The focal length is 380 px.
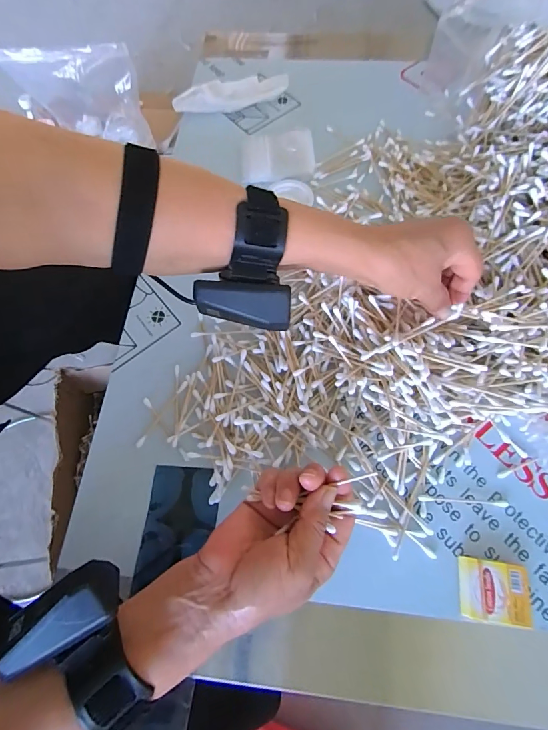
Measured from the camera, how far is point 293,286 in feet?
1.311

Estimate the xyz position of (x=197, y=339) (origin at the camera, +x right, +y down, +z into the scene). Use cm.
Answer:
(-7.7, -2.6, 38.3)

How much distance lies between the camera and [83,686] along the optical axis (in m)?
0.219

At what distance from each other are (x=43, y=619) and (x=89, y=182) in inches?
9.68

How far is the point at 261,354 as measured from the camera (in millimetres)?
367

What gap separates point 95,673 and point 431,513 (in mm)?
258

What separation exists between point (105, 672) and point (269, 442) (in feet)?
0.604

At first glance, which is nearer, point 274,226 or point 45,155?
point 45,155

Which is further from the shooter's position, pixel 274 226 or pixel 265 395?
pixel 265 395

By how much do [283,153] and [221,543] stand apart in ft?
1.419

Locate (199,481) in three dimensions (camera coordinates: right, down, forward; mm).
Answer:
(-66, 101, 339)

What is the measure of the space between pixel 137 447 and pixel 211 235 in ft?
0.670

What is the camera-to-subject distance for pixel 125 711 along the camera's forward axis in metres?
0.221

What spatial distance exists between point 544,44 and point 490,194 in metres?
0.170

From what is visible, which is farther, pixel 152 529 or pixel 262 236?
pixel 152 529

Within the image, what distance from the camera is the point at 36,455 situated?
0.810 metres

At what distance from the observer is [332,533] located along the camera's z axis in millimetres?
271

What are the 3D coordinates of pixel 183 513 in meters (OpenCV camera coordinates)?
(-0.077, 0.126, 0.330)

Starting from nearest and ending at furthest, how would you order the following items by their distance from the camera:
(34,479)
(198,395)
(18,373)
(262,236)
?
(262,236) → (198,395) → (18,373) → (34,479)

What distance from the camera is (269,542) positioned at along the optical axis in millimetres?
257

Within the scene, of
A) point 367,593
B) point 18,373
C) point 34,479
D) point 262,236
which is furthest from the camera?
point 34,479

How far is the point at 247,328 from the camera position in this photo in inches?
15.18

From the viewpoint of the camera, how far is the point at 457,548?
12.23 inches
